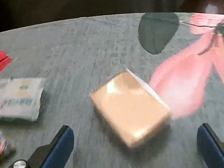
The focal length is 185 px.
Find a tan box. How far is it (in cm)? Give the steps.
Position in the image: (130, 107)
Endpoints: (109, 125), (152, 89)
Apparent size = sqrt((152 - 109)**2 + (125 - 89)**2) = 56 px
Actual size ~ 3.8 cm
Distance from the camera = focal length * actual size / apparent size = 185 * 3.8 / 56 = 12.6 cm
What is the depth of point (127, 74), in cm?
13.7
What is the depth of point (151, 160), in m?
0.11
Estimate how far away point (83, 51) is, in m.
0.18
